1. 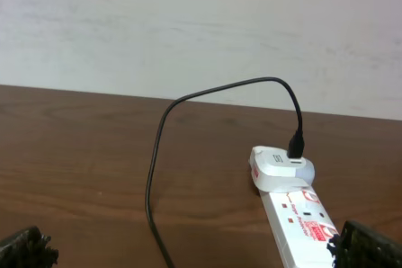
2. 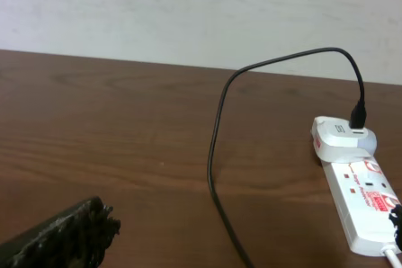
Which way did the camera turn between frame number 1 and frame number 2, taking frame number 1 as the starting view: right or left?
Left.
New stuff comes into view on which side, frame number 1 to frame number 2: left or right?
Left.
